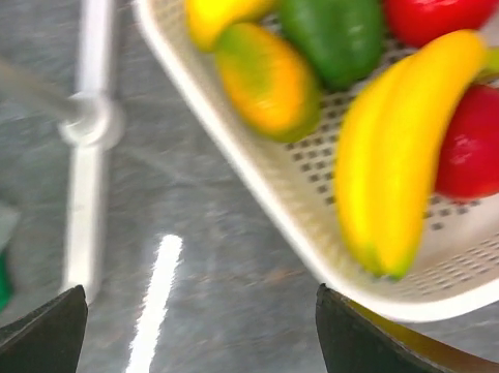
Q: What is the lateral distance, with direction, from the gripper tips to the white basket located at column 479, row 249, in centimeters? Number only. Count left as positive.
A: -20.5
Q: Along the line the hand is pointing, how far ahead of the fingertips does the white basket located at column 479, row 249 lie, in centimeters? Number only.
A: 10.5
Q: Work out how far left or right the banana located at column 397, row 122 is from the claw. Report lengths in centimeters. Number only. Count left as positive.
A: -12.1
